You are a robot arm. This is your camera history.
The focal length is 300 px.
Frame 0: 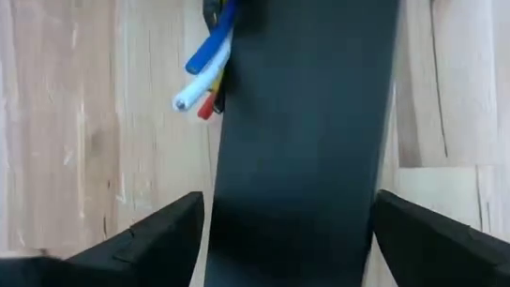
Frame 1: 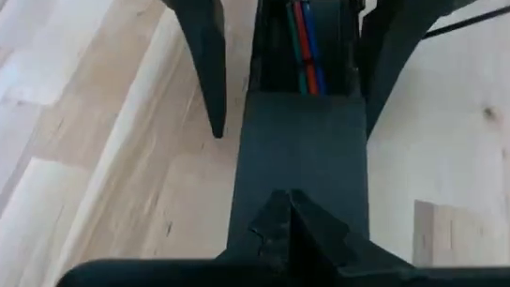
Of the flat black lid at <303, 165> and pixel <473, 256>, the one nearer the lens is the flat black lid at <303, 165>.
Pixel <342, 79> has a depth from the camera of one hundred thirty-four millimetres.
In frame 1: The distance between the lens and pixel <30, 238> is one hundred fifty-seven millimetres.
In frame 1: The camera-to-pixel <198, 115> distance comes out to one hundred seventy-eight millimetres.
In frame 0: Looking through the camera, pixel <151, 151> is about one hundred thirty-one millimetres away.
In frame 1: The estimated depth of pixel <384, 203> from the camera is one hundred fifty-seven millimetres.
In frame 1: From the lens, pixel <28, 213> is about one hundred sixty-one millimetres away.
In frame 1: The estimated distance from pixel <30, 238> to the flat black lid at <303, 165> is one hundred forty-eight millimetres.
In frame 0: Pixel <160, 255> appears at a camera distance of sixty-nine millimetres.
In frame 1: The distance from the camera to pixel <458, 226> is one hundred fifty-one millimetres.
